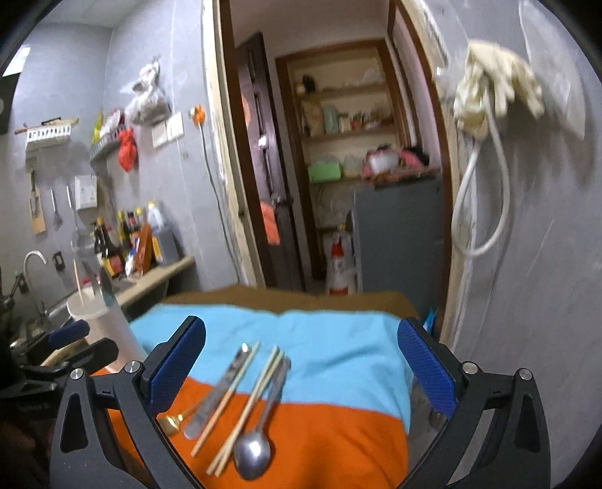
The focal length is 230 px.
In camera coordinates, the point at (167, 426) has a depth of 0.18 meters.
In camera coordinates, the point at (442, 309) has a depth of 0.74 meters.
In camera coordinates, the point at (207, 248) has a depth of 0.81 meters.
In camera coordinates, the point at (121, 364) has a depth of 0.22 meters.
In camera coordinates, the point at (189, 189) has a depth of 0.75 meters.
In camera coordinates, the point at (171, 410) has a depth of 0.20 meters.
